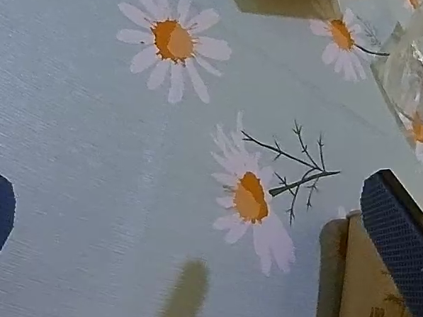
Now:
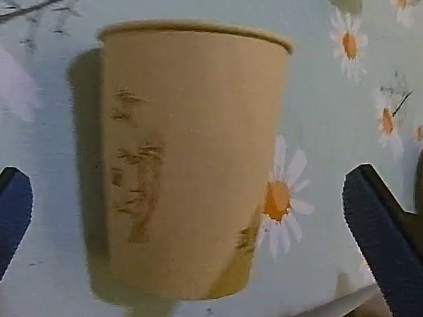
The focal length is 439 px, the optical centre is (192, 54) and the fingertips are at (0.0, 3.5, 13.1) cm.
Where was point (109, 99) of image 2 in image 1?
[360, 267]
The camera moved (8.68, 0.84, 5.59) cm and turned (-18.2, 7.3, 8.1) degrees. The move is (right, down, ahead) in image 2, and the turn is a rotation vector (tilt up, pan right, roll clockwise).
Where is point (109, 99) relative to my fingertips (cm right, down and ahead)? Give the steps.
In image 1: (360, 267)
Lens distortion: too large to triangulate
Depth ≈ 13.9 cm
Right of the camera = (x − centre x) × depth ÷ focal length = (109 − 192) × 13.9 ÷ 439 = -2.6 cm
Down from the camera = (y − centre y) × depth ÷ focal length = (99 − 54) × 13.9 ÷ 439 = 1.4 cm
From the fingertips = (right, down, depth) − fingertips = (-2.6, 1.4, 13.9) − (0.0, 3.5, 13.1) = (-2.6, -2.1, 0.8) cm
Between the fingers? maybe
